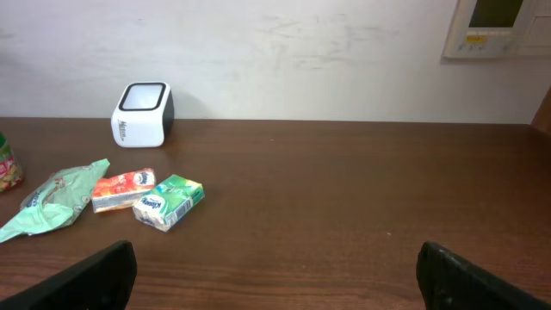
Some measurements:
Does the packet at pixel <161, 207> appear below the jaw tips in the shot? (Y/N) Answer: N
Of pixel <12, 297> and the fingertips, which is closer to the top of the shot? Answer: the fingertips
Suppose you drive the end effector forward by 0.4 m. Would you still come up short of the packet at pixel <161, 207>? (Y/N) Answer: N
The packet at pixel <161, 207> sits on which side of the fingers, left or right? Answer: left
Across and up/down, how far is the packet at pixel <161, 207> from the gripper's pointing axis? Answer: 0.132 m left, then 0.121 m down
